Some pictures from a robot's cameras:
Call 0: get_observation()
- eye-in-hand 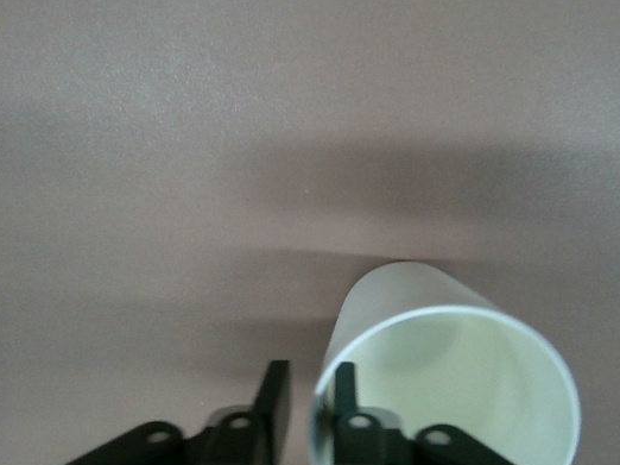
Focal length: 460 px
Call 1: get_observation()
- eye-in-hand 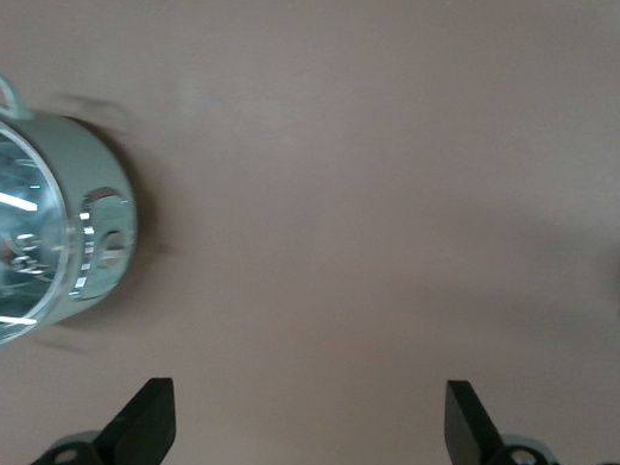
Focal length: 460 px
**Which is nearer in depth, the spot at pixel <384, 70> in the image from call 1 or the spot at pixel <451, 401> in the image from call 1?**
I'd say the spot at pixel <451, 401> in the image from call 1.

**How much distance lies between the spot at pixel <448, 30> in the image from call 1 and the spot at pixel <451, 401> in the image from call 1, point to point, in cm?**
Best guess: 46.2 centimetres.

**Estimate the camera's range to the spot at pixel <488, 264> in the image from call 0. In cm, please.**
Estimated at 20.0 centimetres.

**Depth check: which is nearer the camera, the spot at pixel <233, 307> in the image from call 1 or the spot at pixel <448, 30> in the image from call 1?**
It looks like the spot at pixel <448, 30> in the image from call 1 is nearer.

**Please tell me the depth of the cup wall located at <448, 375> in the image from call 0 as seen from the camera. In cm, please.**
The depth is 20.3 centimetres.

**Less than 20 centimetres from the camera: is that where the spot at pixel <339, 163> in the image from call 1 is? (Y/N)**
N

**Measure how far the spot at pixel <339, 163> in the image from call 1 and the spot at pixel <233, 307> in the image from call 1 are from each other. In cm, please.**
Close to 22.0 centimetres.

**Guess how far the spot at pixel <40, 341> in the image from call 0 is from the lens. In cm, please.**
21.5 centimetres from the camera.

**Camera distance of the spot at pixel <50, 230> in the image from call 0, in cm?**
I'd estimate 20.3 centimetres.

